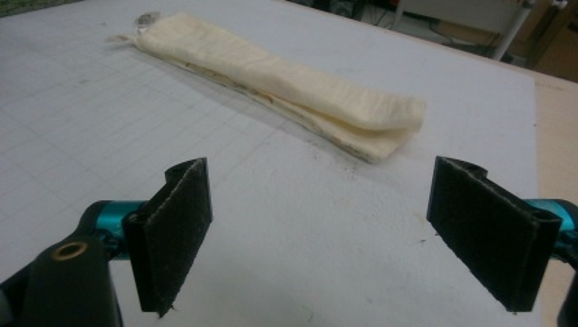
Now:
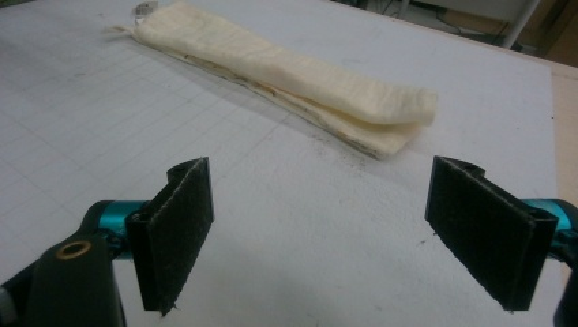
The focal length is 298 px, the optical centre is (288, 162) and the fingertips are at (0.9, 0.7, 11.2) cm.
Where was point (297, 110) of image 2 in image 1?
[293, 117]
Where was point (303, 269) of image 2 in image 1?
[299, 264]
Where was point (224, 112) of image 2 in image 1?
[223, 118]
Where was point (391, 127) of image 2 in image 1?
[382, 132]
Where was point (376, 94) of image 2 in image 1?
[369, 102]
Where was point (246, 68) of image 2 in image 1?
[244, 77]
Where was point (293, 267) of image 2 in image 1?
[290, 263]
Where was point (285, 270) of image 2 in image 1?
[282, 266]
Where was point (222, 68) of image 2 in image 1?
[222, 76]
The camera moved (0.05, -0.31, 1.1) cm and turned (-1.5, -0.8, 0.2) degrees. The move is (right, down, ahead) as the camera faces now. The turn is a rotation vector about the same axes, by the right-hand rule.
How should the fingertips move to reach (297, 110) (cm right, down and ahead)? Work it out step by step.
Same point in image 1: (293, 117)
Lens distortion: small
Without the rotation = (293, 117) rotated by (1.5, 0.8, -0.2) degrees = (297, 109)
Disparity in y = 109 − 110 = -1 px, too small to triangulate
Depth by eye ≈ 24.6 cm
Right of the camera = (x − centre x) × depth / focal length = (297 − 288) × 24.6 / 298 = 0.7 cm
Down from the camera = (y − centre y) × depth / focal length = (110 − 162) × 24.6 / 298 = -4.3 cm
Offset = (right, down, depth) − fingertips = (0.7, -4.3, 24.6) − (0.9, 0.7, 11.2) = (-0.2, -5.0, 13.4) cm
If I closed now, would that point be between the fingertips? no
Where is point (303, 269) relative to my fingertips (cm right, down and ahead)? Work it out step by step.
Same point in image 1: (299, 264)
Lens distortion: small, but the parallax is too slight for a reliable depth
Depth by eye ≈ 15.5 cm
Right of the camera = (x − centre x) × depth / focal length = (303 − 288) × 15.5 / 298 = 0.8 cm
Down from the camera = (y − centre y) × depth / focal length = (269 − 162) × 15.5 / 298 = 5.6 cm
Offset = (right, down, depth) − fingertips = (0.8, 5.6, 15.5) − (0.9, 0.7, 11.2) = (-0.1, 4.9, 4.3) cm
If I closed now, would that point be between the fingertips? no
